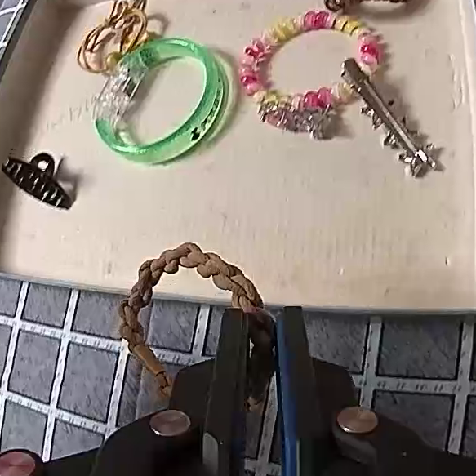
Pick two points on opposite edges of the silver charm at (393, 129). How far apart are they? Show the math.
True size ≈ 6.0 cm
Edge pixels: (343, 73), (429, 169)
Size in pixels = √((429 − 343)² + (169 − 73)²) = 129 px
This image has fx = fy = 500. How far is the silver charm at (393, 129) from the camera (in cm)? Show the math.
Depth = focal length × true size / size in pixels = 500 × 6.0 / 129 = 23.3 cm
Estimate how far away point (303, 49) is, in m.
0.261
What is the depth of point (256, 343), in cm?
12.3
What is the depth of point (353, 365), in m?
0.200
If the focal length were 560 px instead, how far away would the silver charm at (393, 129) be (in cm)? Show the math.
Depth = focal length × true size / size in pixels = 560 × 6.0 / 129 = 26.0 cm
